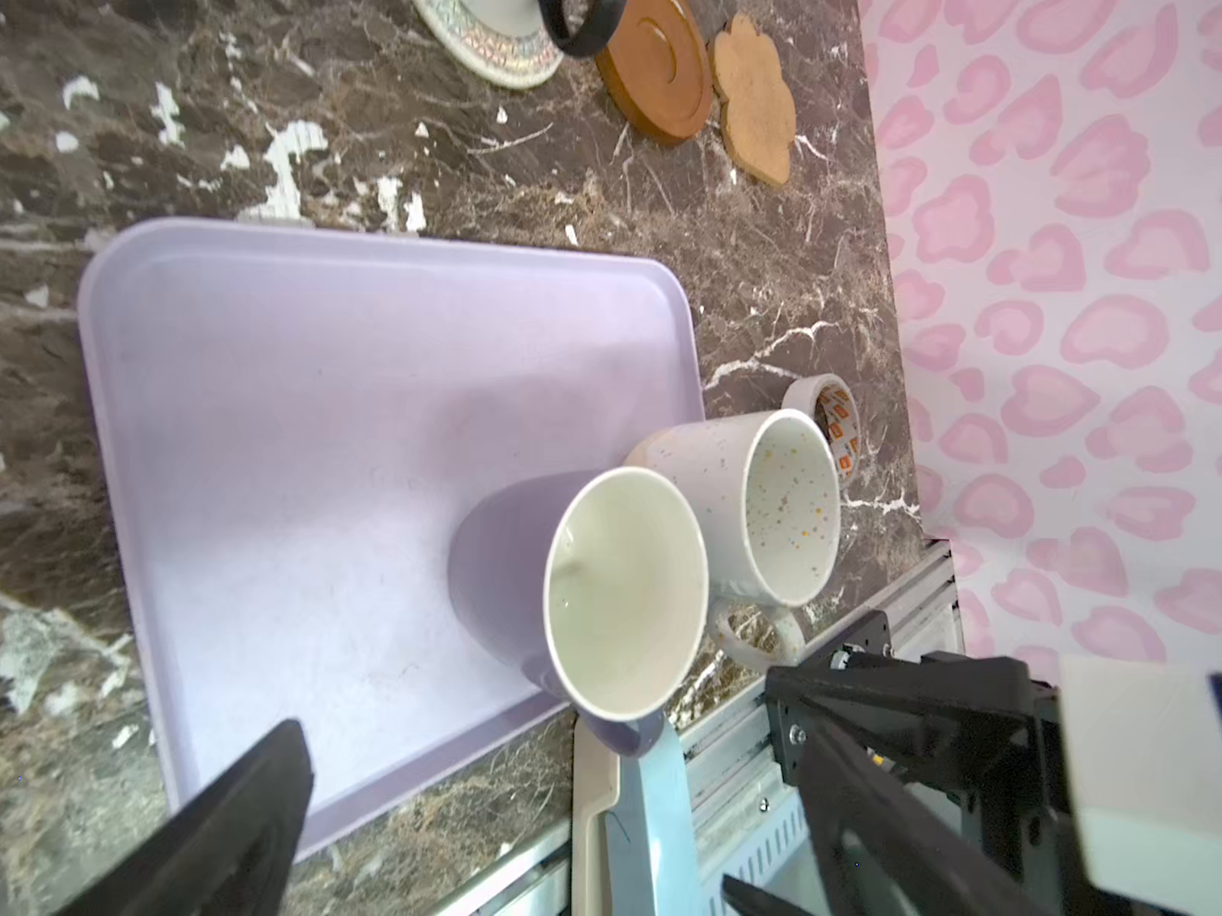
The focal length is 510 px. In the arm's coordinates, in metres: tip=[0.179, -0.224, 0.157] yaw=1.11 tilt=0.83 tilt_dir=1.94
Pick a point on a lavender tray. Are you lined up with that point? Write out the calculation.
Lavender tray: at (332, 383)
Spot straight below the gripper: (330, 625)
Error right in the image: about -0.004 m
Error up in the image: about 0.093 m
Image right, in the arm's axes = (cos(yaw), sin(yaw)) = (cos(1.11), sin(1.11)) = (0.445, 0.896)
Image up, in the arm's axes = (-sin(yaw), cos(yaw)) = (-0.896, 0.445)
Move = error right * image right + error up * image up = -0.004 * (0.445, 0.896) + 0.093 * (-0.896, 0.445) = (-0.085, 0.038) m
Target = tip + move = (0.179, -0.224) + (-0.085, 0.038) = (0.094, -0.186) m
Length of the move = sqrt((-0.085)^2 + 0.038^2) = 0.093 m
Lined up (within 0.02 m)? 0.093 >= 0.02, so no
